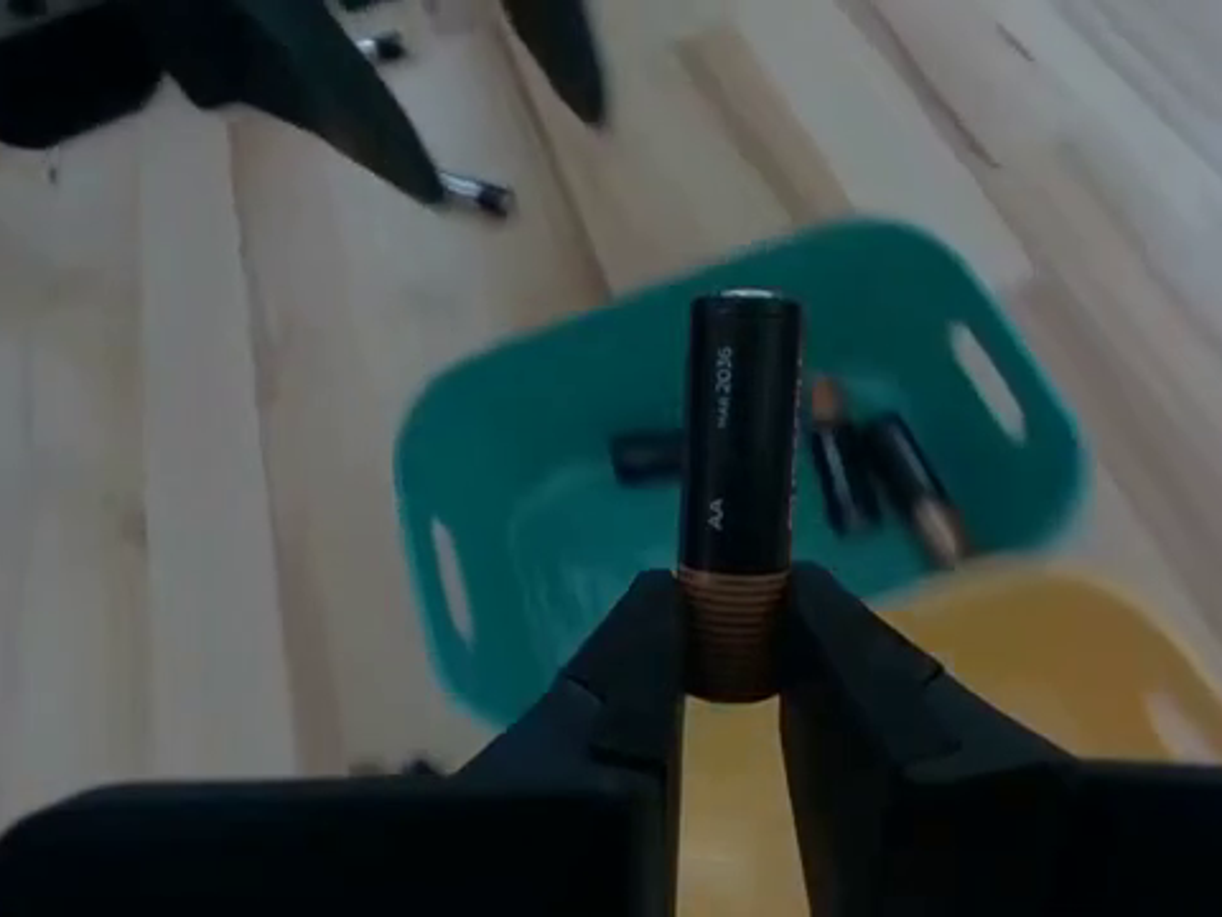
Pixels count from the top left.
| the Duracell battery at (x=744, y=365) max extent | 4.8 centimeters |
| object width the Duracell battery at (x=744, y=365) | 1.3 centimeters |
| the yellow tray at (x=1045, y=640)–the Duracell battery at (x=744, y=365) distance | 13.2 centimeters |
